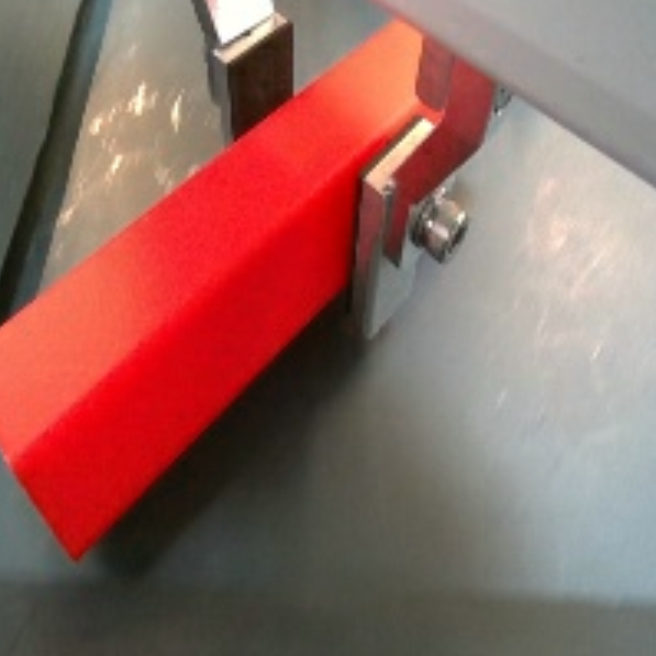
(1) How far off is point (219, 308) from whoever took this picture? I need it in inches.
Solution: Estimated at 4.5 inches.
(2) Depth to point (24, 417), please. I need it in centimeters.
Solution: Estimated at 9.3 centimeters.
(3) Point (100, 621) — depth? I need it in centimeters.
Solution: That's 10.0 centimeters.
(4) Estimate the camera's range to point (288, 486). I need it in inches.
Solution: Around 5.2 inches.
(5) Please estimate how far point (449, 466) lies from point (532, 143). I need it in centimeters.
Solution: I get 10.7 centimeters.
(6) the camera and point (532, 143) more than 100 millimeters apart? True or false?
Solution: true
